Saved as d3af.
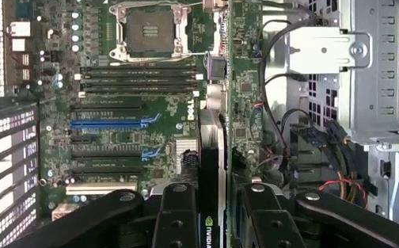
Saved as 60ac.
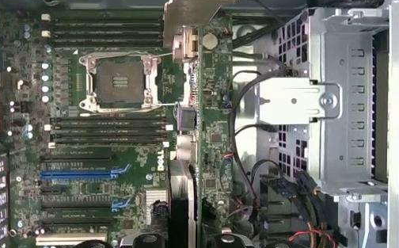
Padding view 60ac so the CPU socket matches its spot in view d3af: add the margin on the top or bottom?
bottom

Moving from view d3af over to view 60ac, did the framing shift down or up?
up

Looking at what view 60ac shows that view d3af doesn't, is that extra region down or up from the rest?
up

